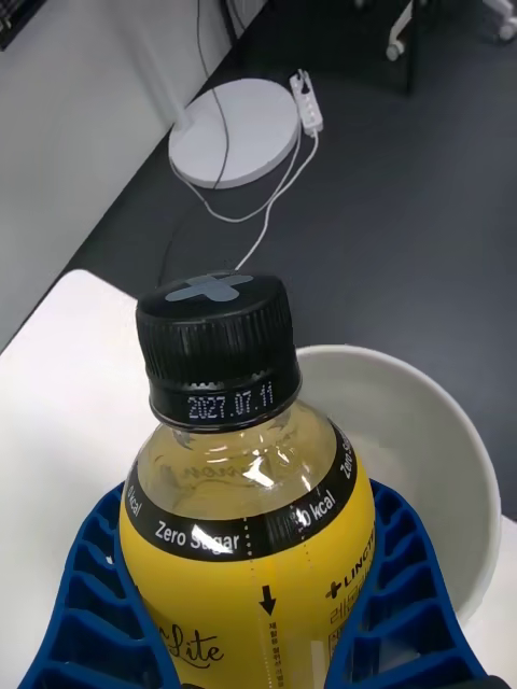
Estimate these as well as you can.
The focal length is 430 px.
Which is farther out, the surface at 194,252 or the surface at 392,281?
A: the surface at 392,281
B: the surface at 194,252
B
Report the depth value at the surface at 153,239.
A: 9.1 feet
B: 3.2 feet
C: 15.5 feet
D: 5.4 feet
D
what is distance of the surface at 480,99 to the camera
A: 5.0 feet
B: 2.5 feet
A
Which is the closer of the two, the surface at 443,104 or the surface at 255,11?
A: the surface at 255,11
B: the surface at 443,104
B
Depth to the surface at 21,506, please.
A: 16.3 feet
B: 1.9 feet
C: 8.0 feet
D: 3.9 feet
B
How far do you reckon the surface at 443,104 is from the surface at 194,252?
A: 5.6 feet
B: 3.5 feet
B
Determine the distance from the surface at 21,506 to the surface at 255,11.
A: 11.8 feet
B: 7.7 feet
B
